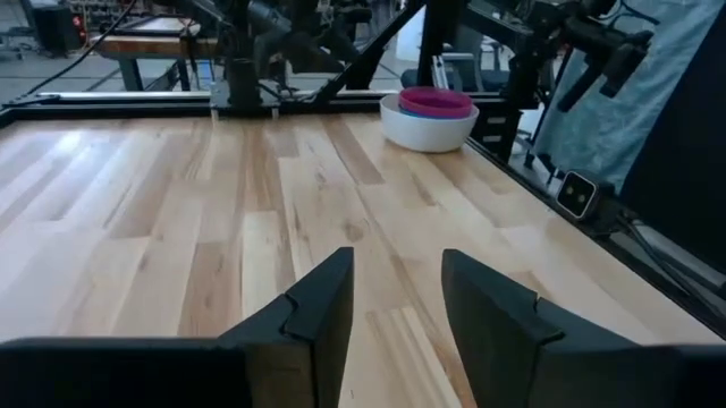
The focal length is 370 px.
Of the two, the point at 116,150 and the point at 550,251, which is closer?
the point at 550,251

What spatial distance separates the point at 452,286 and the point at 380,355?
0.18 m

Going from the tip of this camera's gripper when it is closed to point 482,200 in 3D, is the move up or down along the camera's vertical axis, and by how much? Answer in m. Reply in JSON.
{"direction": "up", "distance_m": 0.029}

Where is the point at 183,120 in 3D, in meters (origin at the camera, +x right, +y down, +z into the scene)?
(-0.316, -0.152, 0.632)

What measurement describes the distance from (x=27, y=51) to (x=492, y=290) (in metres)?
4.58

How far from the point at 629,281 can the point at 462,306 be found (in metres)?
0.33

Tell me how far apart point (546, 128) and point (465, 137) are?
2.52m

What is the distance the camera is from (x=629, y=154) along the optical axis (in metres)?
2.03

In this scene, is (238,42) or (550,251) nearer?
(550,251)

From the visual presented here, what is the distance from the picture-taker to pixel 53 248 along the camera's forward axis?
32.4cm

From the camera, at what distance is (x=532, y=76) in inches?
33.03

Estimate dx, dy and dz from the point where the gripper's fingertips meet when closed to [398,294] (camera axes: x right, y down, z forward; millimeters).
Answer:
(17, 51, 193)

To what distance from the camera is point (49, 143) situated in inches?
20.25

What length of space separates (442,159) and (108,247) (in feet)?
1.39

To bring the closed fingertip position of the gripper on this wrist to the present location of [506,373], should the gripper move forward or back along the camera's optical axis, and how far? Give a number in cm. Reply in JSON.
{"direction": "back", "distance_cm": 4.1}

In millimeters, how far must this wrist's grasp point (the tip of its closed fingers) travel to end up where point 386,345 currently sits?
168

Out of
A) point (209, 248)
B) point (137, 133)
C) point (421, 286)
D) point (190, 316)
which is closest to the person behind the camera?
point (190, 316)

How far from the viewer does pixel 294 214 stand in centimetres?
39.4

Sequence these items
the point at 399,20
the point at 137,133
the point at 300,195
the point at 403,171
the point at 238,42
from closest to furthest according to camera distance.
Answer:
the point at 300,195, the point at 403,171, the point at 137,133, the point at 238,42, the point at 399,20

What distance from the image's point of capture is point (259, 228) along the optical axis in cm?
36.8

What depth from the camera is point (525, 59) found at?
0.82m

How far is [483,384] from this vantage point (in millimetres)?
78

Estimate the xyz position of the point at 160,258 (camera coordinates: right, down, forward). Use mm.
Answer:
(-181, 44, 321)

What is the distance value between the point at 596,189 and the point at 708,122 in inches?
63.37

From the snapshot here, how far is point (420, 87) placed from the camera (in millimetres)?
660

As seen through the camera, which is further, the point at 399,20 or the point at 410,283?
the point at 399,20

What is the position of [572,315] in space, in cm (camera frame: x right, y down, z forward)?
(3.8, 1.9, 6.6)
